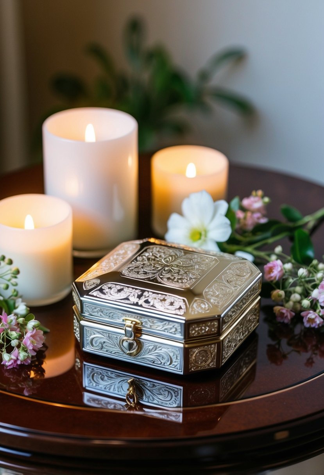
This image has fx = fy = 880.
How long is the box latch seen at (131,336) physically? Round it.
roughly 3cm

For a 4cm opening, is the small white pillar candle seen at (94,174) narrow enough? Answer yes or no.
no

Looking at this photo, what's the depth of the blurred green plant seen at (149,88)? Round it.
roughly 143cm

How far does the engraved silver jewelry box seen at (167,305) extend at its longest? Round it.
roughly 13cm

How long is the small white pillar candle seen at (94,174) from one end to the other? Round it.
roughly 12cm

